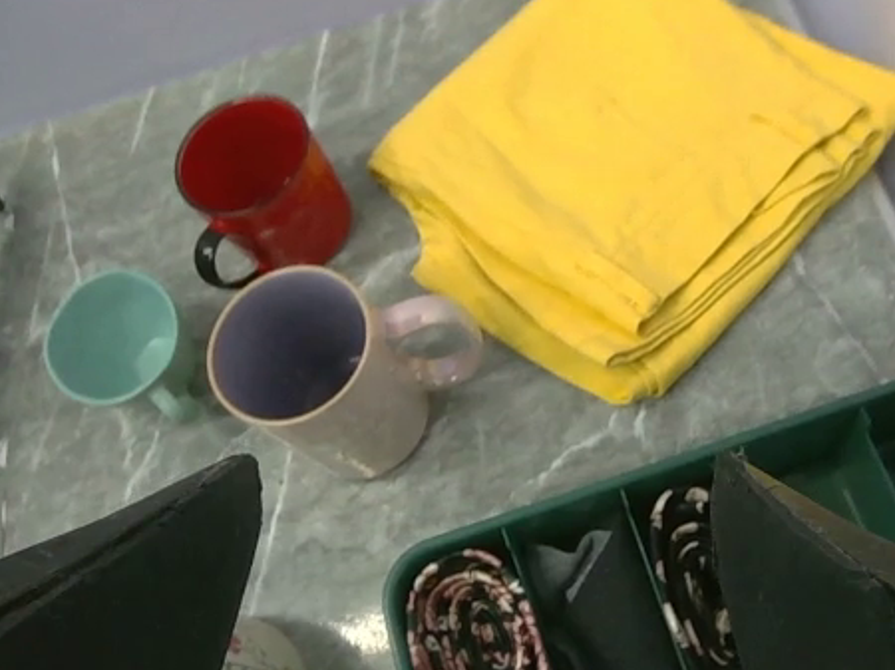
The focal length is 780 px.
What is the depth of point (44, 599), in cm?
8.2
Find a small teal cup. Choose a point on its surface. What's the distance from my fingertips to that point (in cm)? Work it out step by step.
Where the fingertips would meet: at (480, 478), depth ≈ 14.9 cm
Small teal cup: at (116, 344), depth ≈ 51.5 cm
Forward = object depth - fingertip depth = 51.5 - 14.9 = 36.6 cm
Right of the fingertips ≈ -25.4 cm
Down from the fingertips ≈ -4.2 cm
Total distance = sqrt(forward^2 + right^2 + down^2) = sqrt(36.6^2 + (-25.4)^2 + (-4.2)^2) = 44.7 cm
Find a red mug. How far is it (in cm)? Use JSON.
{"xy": [251, 166], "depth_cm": 52.1}
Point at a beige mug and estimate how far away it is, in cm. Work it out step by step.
Position in the image: (319, 368)
Edge pixels: (235, 297), (429, 406)
Size in the image = sqrt((429 - 235)^2 + (406 - 297)^2) = 223 px
True size ≈ 12.6 cm
Distance from the camera = focal length * true size / size in the image = 780 * 12.6 / 223 = 44.1 cm
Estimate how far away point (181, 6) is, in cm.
57.7
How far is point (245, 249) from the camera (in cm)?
49.9
